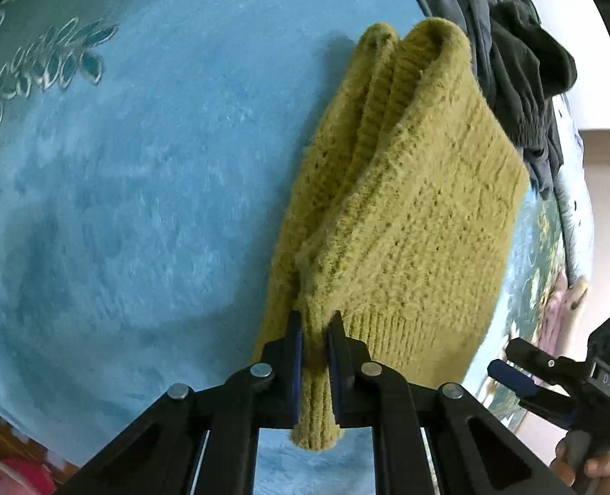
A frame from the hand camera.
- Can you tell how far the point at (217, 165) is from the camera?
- ~163 millimetres
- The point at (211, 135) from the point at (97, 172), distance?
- ~81 millimetres
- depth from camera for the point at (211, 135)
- ~159 millimetres
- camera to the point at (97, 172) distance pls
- ~128 millimetres
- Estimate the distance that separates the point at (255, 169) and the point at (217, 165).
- ~26 millimetres
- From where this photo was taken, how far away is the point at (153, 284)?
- ~151 millimetres
